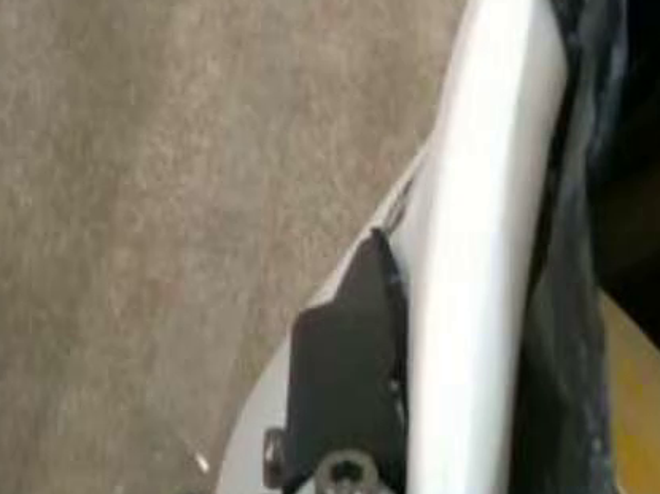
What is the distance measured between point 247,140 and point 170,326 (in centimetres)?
14.5

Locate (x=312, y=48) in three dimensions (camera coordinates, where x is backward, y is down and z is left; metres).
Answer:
(-0.689, -0.130, 0.015)

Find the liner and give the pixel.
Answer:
(568, 199)

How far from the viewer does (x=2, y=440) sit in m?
0.464

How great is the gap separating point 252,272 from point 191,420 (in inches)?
3.94

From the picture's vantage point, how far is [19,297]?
509 mm

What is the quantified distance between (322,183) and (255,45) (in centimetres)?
11.9

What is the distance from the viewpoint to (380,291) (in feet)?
0.379

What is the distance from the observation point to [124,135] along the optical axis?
59.1 cm

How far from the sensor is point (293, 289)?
56.9 centimetres

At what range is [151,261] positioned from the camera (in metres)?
0.547

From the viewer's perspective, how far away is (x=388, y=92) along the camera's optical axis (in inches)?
27.14

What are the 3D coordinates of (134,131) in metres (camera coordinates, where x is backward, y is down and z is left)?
(-0.596, -0.066, 0.148)

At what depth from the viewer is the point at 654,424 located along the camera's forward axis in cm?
22.2
